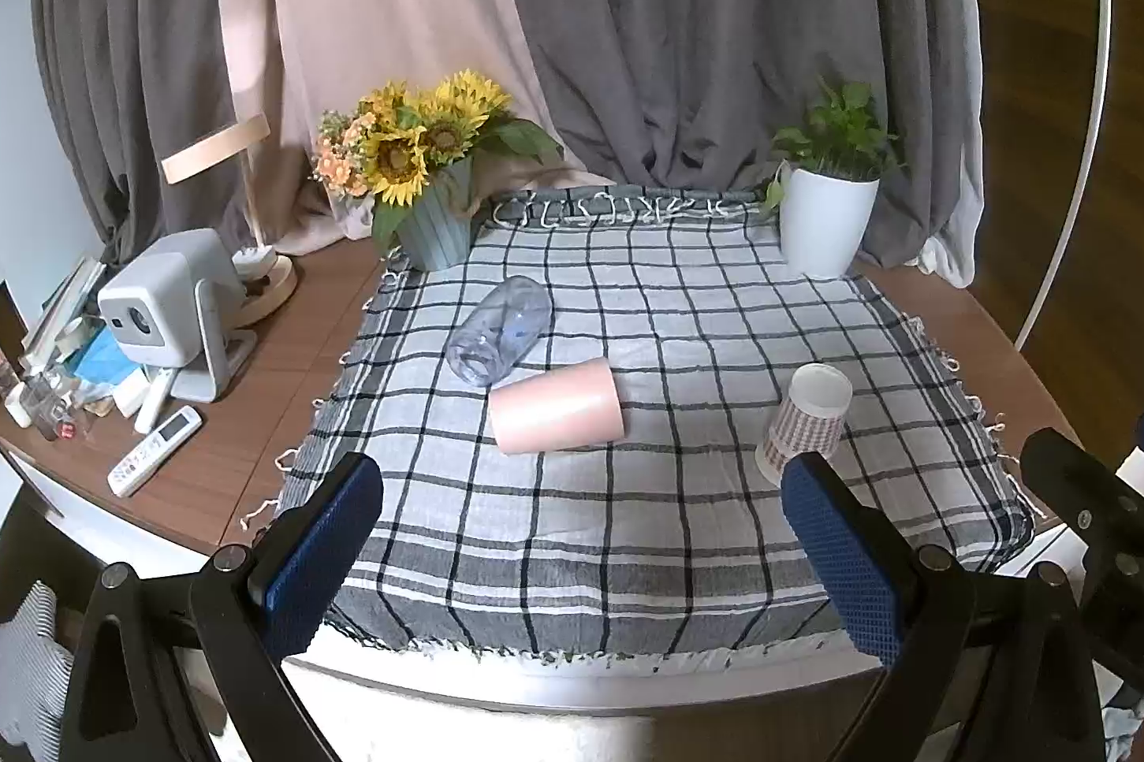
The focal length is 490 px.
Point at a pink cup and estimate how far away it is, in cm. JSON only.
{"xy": [563, 408], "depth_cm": 39.3}
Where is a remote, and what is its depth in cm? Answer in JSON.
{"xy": [186, 425], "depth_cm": 43.2}
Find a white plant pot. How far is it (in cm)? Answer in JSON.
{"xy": [825, 212], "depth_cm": 56.4}
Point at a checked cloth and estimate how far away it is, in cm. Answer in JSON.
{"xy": [655, 540], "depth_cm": 34.6}
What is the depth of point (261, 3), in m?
0.530
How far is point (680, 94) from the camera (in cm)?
67.4
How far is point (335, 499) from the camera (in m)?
0.085
